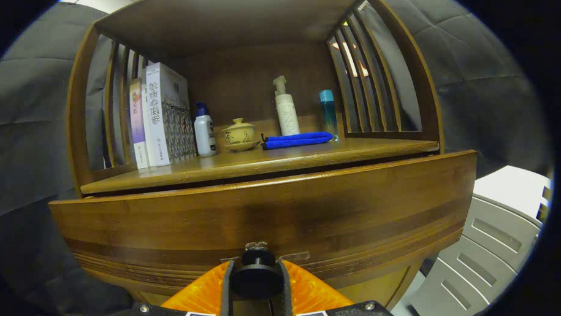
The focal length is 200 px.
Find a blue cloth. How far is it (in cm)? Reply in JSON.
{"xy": [319, 137], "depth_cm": 39.3}
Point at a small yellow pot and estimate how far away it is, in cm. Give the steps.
Pixel: (237, 134)
Edges: (222, 133), (254, 128)
Apparent span = √((254 − 222)² + (133 − 128)²) = 32 px
Physical span ≈ 7.5 cm
Distance = focal length × physical span ÷ apparent span = 200 × 7.5 ÷ 32 = 46.9 cm
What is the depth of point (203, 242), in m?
0.168
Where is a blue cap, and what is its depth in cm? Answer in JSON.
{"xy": [202, 110], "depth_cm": 42.7}
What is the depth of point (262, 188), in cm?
15.3
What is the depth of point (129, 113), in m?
0.370
